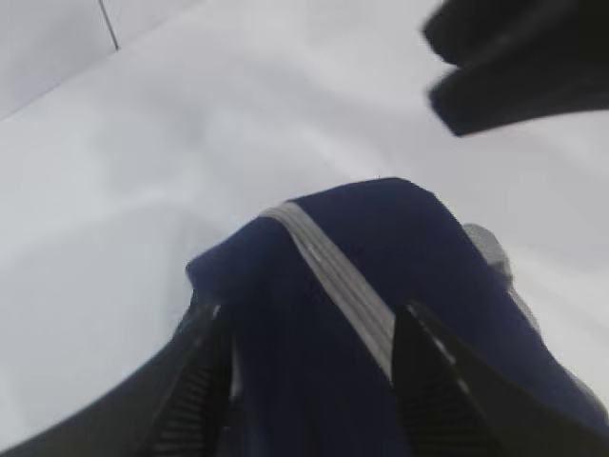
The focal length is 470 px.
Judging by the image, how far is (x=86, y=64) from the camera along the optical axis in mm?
437

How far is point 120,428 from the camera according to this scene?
66 millimetres

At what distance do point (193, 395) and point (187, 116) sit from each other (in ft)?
1.216

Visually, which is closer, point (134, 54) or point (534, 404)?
point (534, 404)

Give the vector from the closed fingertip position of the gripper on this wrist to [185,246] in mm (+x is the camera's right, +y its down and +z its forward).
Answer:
(-98, -9, 255)

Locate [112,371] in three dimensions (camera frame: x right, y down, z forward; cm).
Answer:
(-13.6, 11.2, 33.4)

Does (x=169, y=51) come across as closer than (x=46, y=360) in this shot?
No

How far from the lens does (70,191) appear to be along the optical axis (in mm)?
385

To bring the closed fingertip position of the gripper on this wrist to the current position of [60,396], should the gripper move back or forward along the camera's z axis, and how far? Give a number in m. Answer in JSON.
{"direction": "forward", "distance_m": 0.205}

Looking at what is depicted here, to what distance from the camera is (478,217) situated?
0.414 m

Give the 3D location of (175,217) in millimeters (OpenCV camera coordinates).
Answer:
(-106, 4, 383)

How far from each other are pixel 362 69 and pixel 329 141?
0.094 metres

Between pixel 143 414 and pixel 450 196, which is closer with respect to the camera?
pixel 143 414

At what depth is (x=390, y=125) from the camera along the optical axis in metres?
0.443

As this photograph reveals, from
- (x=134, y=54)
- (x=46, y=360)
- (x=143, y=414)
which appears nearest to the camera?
(x=143, y=414)

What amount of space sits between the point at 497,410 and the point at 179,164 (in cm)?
36.6

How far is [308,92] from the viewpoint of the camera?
449 mm

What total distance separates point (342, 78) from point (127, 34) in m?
0.209

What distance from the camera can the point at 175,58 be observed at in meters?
0.451

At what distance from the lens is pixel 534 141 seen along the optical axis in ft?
1.492

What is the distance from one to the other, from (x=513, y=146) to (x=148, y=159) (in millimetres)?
337

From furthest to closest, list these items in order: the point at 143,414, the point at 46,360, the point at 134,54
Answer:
1. the point at 134,54
2. the point at 46,360
3. the point at 143,414

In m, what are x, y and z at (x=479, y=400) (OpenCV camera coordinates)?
(0.028, 0.030, 0.075)

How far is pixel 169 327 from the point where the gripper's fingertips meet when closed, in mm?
255

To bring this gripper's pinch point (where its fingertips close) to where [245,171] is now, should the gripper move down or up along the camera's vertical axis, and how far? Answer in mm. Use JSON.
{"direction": "up", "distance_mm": 71}

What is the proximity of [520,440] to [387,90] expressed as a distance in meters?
0.427

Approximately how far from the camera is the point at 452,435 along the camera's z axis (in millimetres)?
79
